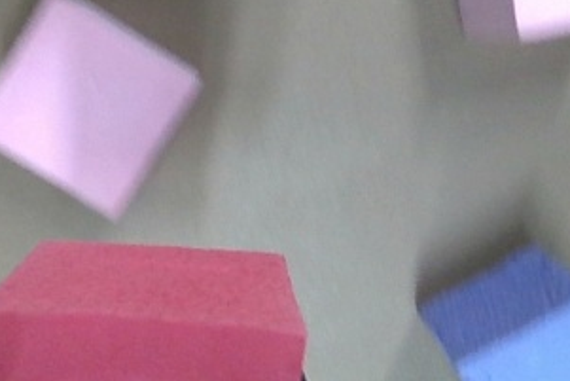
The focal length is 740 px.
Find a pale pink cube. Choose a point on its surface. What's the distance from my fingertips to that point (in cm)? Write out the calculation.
Where the fingertips would meet: at (145, 380), depth: about 16.4 cm
Pale pink cube: at (86, 101), depth: about 26.8 cm
Forward = object depth - fingertip depth = 26.8 - 16.4 = 10.4 cm
Right of the fingertips: about -2.8 cm
Down from the fingertips: about -6.4 cm
Total distance = sqrt(forward^2 + right^2 + down^2) = sqrt(10.4^2 + (-2.8)^2 + (-6.4)^2) = 12.5 cm
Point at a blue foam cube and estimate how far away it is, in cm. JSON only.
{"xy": [540, 355], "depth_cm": 27.5}
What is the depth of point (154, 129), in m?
0.27
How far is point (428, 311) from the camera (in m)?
0.33
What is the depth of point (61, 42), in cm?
26.7
